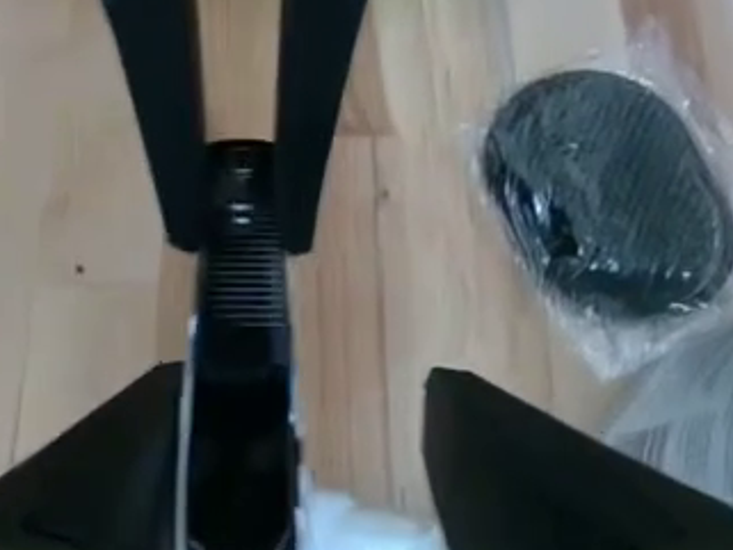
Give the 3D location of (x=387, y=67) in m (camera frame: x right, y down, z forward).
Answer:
(0.007, -0.080, 0.289)

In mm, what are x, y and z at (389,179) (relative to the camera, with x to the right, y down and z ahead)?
(7, -35, 273)

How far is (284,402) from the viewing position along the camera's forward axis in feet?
0.30

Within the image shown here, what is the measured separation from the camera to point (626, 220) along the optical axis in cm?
26.7

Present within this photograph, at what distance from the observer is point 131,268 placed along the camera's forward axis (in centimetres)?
25.0

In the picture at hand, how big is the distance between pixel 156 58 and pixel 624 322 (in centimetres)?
20.2

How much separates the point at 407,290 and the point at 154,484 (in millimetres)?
185

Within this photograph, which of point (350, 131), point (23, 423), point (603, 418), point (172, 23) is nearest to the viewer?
point (172, 23)

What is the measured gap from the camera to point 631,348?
0.26 m

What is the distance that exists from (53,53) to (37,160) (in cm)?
4.8

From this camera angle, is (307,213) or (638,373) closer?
(307,213)

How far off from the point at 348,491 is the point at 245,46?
0.559 feet

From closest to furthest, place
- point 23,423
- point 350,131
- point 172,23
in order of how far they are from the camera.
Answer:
1. point 172,23
2. point 23,423
3. point 350,131

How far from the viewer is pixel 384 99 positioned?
28.4 cm

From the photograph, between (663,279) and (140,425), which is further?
(663,279)

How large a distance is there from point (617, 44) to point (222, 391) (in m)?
0.26

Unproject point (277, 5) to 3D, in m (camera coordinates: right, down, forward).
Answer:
(-0.036, -0.109, 0.294)

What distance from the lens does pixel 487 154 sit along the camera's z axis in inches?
10.91

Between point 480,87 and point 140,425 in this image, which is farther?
point 480,87

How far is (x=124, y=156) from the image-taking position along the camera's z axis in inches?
10.36

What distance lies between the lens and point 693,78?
0.30 m

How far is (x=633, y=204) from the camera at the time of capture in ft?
0.88

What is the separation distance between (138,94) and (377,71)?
7.85 inches
